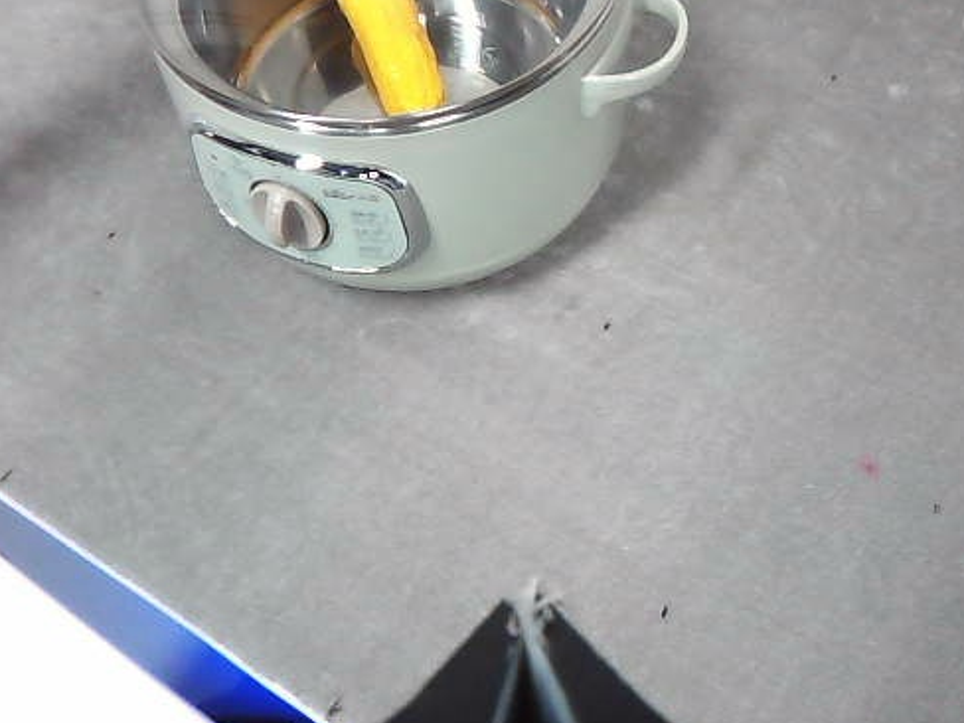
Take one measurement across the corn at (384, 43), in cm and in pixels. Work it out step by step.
True span ≈ 3.7 cm
Edges: (361, 52), (426, 30)
Span in pixels = √((426 - 361)² + (52 - 30)²) = 69 px
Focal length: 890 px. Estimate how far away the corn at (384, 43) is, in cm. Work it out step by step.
Distance = focal length × true span / span in pixels = 890 × 3.7 / 69 = 47.7 cm
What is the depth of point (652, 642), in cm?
42.4
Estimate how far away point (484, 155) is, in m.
0.410
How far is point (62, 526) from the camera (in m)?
0.451
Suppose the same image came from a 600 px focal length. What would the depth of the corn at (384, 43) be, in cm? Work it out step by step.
Distance = focal length × true span / span in pixels = 600 × 3.7 / 69 = 32.2 cm
